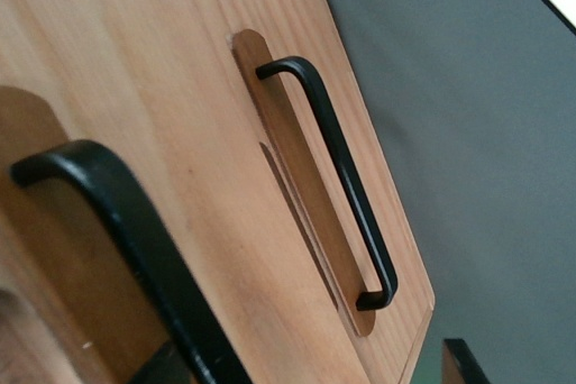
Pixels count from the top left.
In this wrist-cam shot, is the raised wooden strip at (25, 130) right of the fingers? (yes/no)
no
